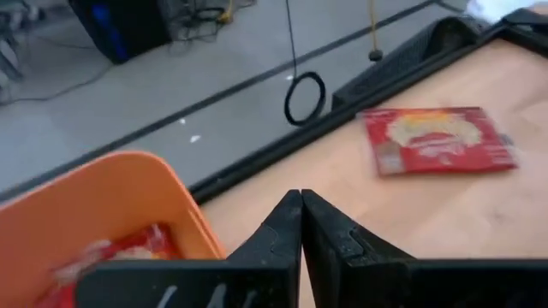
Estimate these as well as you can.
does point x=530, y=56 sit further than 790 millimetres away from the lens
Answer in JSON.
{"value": false}
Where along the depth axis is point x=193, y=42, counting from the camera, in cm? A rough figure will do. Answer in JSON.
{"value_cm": 207}
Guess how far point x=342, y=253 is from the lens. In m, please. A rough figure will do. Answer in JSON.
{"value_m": 0.06}
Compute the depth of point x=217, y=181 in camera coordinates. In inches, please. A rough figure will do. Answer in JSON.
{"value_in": 13}
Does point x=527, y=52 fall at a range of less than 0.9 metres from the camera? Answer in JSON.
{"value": true}
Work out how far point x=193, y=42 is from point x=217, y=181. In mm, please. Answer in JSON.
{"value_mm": 2038}
